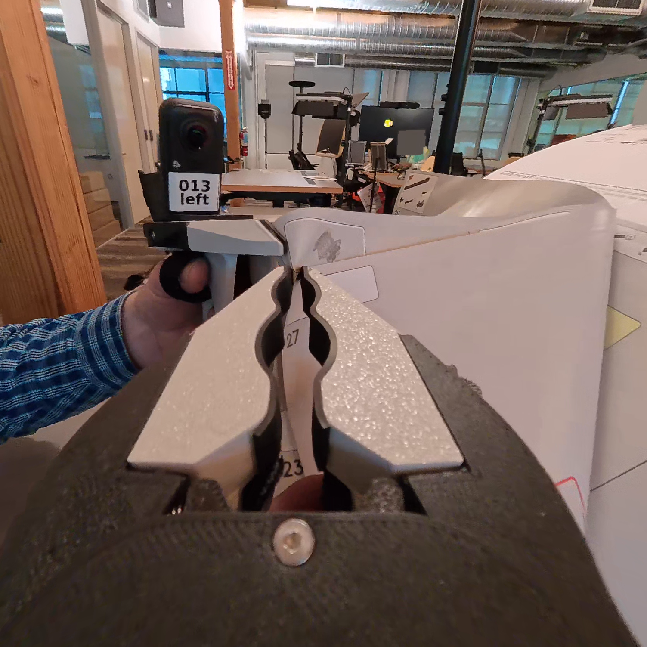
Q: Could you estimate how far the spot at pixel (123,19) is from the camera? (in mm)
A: It's roughly 3843mm from the lens.
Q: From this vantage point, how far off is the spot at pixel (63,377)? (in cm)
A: The depth is 32.3cm.
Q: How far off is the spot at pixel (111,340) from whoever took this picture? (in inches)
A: Somewhere near 11.5in.
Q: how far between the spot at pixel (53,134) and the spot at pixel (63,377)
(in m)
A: Around 0.680m, point to point.
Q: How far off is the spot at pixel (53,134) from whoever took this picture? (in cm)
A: I'd estimate 68.7cm.
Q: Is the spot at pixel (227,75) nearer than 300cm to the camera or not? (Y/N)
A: N
